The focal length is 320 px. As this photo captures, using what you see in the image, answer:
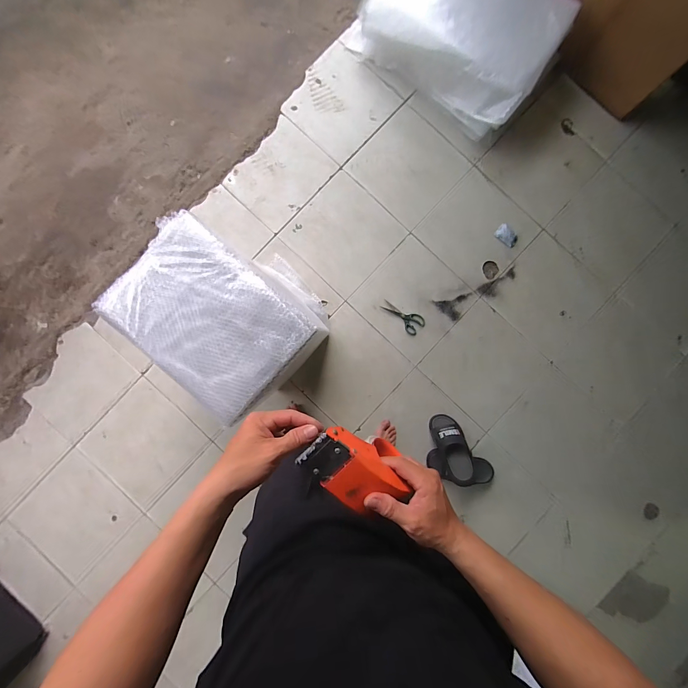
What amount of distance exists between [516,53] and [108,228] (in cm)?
178.2

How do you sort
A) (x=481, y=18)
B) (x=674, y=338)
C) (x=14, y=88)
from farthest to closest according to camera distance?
(x=14, y=88)
(x=674, y=338)
(x=481, y=18)

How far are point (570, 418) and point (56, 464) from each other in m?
2.159

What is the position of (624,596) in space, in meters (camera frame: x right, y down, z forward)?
(1.158, 1.045, 1.270)

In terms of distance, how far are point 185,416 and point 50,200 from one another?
1156 millimetres

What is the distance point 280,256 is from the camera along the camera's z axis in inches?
52.40

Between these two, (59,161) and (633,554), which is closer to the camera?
(633,554)

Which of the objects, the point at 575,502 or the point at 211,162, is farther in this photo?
the point at 211,162

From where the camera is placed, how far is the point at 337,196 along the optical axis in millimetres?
1351

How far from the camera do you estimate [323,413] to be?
4.221 ft

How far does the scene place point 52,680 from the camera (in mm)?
255

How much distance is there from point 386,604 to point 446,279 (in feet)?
3.967

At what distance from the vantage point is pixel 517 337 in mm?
1296

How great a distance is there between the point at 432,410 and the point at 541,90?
1.480 meters

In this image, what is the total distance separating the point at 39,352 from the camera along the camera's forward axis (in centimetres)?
138.6

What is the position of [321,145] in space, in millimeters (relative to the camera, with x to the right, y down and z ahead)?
(-94, -836, 1351)

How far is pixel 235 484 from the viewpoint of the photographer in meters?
0.338

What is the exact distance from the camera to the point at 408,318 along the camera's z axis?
4.350 ft

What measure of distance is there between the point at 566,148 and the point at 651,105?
1.264 feet

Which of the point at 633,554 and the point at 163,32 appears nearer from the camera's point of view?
the point at 633,554

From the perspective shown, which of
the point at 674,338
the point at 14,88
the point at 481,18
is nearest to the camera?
the point at 481,18

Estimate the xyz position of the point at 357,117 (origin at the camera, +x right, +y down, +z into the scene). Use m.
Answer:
(0.059, -0.955, 1.353)

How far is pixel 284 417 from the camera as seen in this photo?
0.383 meters
